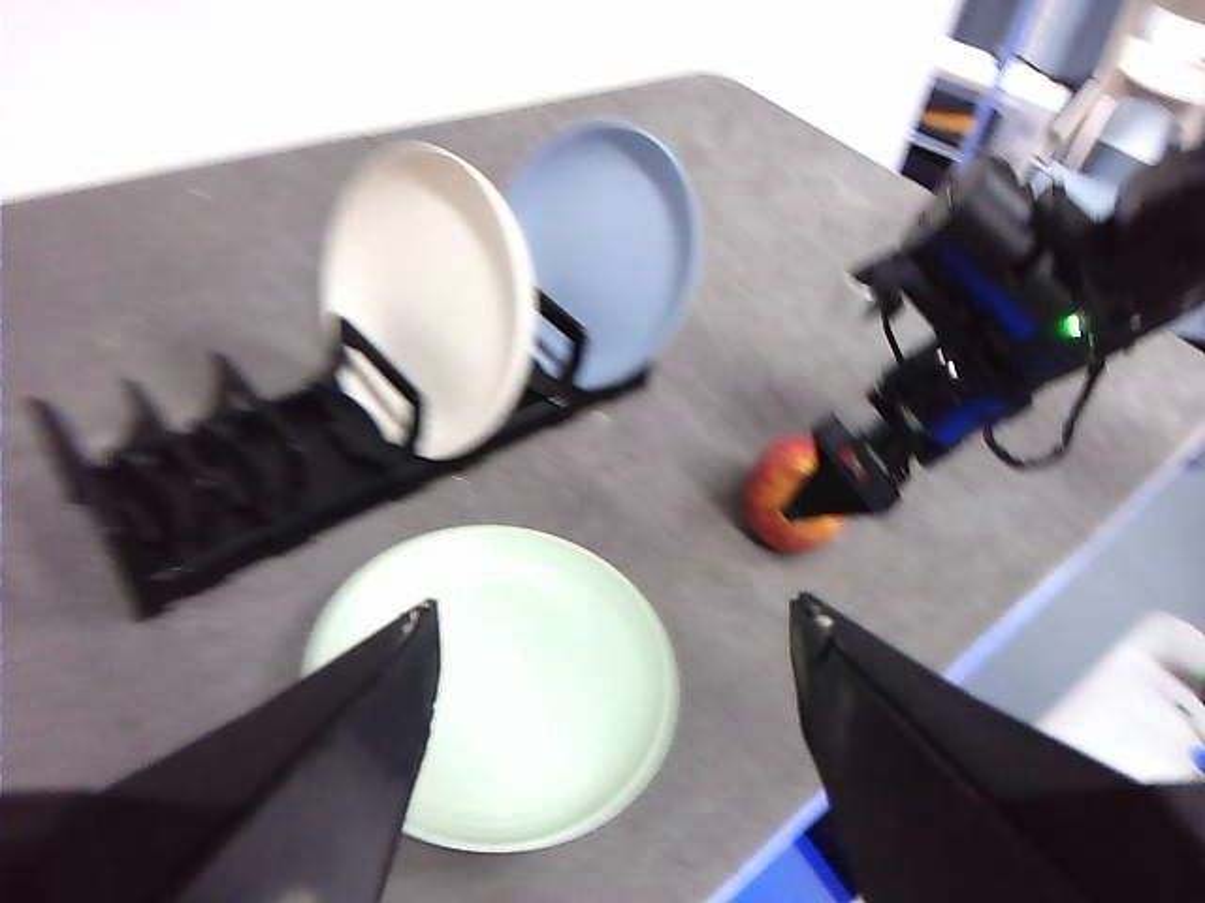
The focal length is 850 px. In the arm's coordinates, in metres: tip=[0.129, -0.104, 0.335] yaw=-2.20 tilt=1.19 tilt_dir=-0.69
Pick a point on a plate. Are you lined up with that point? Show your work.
Plate: pixel (554, 719)
Where the gripper would land if it went straight down: below the picture
Error right in the picture ≈ 0.015 m
Error up in the picture ≈ 0.171 m
Picture right, in the arm's axes = (cos(yaw), sin(yaw)) = (cos(-2.20), sin(-2.20)) = (-0.589, -0.808)
Picture up, in the arm's axes = (-sin(yaw), cos(yaw)) = (0.808, -0.589)
Move = error right × picture right + error up × picture up = 0.015 × (-0.589, -0.808) + 0.171 × (0.808, -0.589) = (0.129, -0.113) m
Goal = tip + move = (0.129, -0.104) + (0.129, -0.113) = (0.258, -0.217) m
Distance to move = √(0.129² + (-0.113)²) = 0.171 m
Lined up (within 0.02 m)? 0.171 ≥ 0.02, so no
